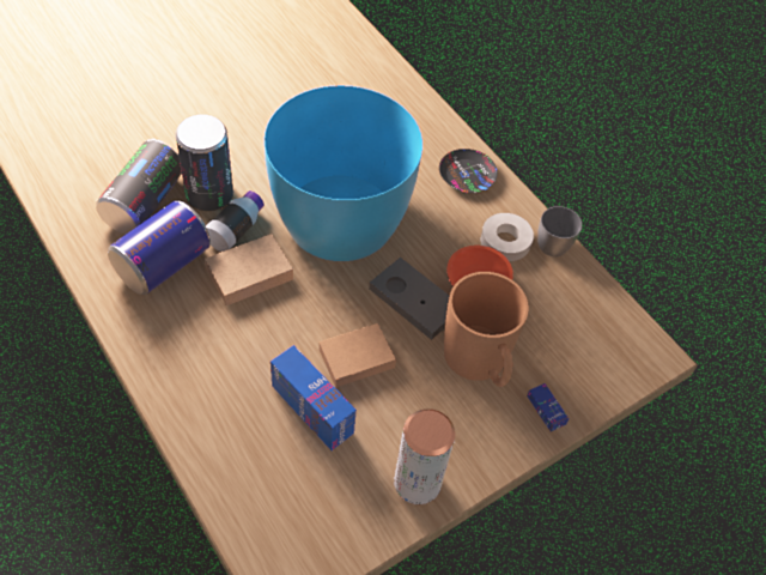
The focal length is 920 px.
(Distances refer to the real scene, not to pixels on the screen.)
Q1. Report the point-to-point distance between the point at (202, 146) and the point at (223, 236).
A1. approx. 0.12 m

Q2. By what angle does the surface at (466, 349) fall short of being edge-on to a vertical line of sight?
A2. approx. 3°

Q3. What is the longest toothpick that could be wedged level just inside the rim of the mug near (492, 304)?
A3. approx. 0.09 m

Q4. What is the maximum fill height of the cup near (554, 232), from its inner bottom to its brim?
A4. approx. 0.05 m

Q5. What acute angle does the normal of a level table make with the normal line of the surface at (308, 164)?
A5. approx. 75°

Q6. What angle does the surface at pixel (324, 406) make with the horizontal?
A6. approx. 1°

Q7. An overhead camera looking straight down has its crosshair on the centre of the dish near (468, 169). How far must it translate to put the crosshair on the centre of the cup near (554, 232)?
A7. approx. 0.16 m

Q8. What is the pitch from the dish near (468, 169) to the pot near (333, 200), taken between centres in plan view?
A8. approx. 0.20 m

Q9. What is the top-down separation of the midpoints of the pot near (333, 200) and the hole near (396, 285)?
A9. approx. 0.14 m

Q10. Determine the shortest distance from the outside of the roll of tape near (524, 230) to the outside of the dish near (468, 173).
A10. approx. 0.05 m

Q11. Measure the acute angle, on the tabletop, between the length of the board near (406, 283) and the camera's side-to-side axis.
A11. approx. 43°

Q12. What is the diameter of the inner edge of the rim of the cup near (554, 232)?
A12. approx. 0.05 m

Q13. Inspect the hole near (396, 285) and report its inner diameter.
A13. approx. 0.03 m

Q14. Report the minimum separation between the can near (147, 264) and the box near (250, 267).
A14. approx. 0.01 m

